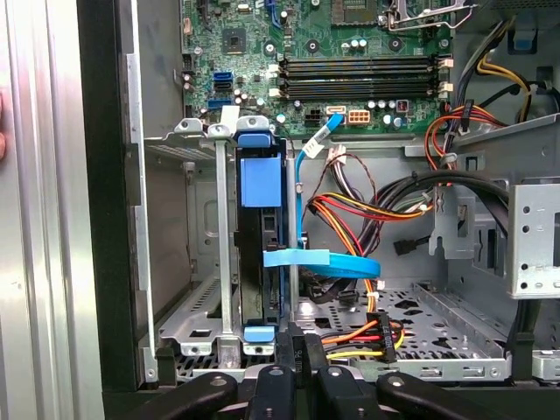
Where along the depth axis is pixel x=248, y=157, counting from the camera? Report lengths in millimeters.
Approximately 186 mm.
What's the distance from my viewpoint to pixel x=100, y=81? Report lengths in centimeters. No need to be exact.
Approximately 17 cm.
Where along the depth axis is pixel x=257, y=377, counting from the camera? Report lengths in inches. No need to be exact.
Approximately 4 in.
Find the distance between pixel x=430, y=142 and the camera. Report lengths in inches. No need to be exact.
Approximately 12 in.
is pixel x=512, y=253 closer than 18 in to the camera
Yep.
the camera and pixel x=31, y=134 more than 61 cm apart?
Nope.
